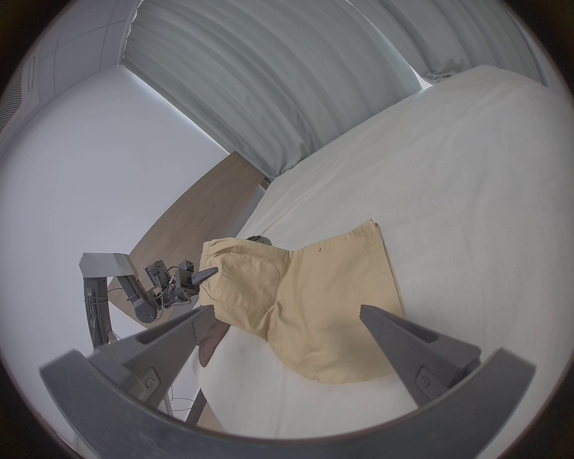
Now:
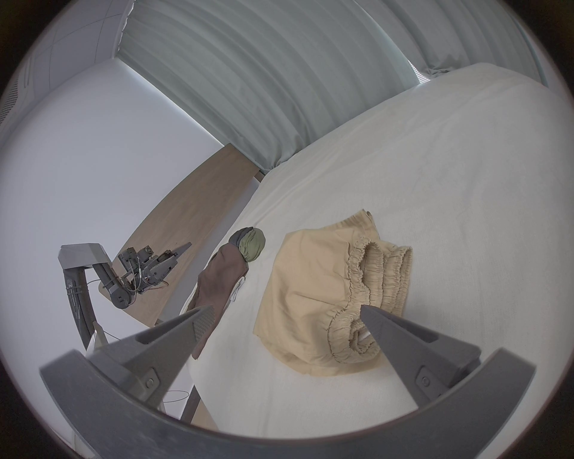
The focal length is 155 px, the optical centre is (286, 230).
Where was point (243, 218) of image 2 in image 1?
[250, 227]
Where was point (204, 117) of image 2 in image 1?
[209, 125]
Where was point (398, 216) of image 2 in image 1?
[405, 228]
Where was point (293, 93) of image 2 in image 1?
[297, 101]
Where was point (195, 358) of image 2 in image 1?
[204, 365]
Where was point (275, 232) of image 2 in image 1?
[283, 242]
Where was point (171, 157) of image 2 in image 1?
[178, 165]
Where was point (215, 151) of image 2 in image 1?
[220, 160]
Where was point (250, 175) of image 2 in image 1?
[255, 183]
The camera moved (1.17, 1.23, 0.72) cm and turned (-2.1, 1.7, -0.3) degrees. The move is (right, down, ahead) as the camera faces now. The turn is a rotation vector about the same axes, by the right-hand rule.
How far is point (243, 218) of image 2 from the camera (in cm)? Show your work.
Match in image 1: (250, 227)
Lens distortion: small
Without the rotation = (250, 227) rotated by (2.1, -1.7, 0.3) degrees = (245, 221)
Shift in y = 221 - 218 = 3 px, too small to triangulate
Depth ~ 93.5 cm
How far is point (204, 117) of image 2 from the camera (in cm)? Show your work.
Match in image 1: (209, 125)
Lens distortion: too large to triangulate
Depth ~ 109.2 cm
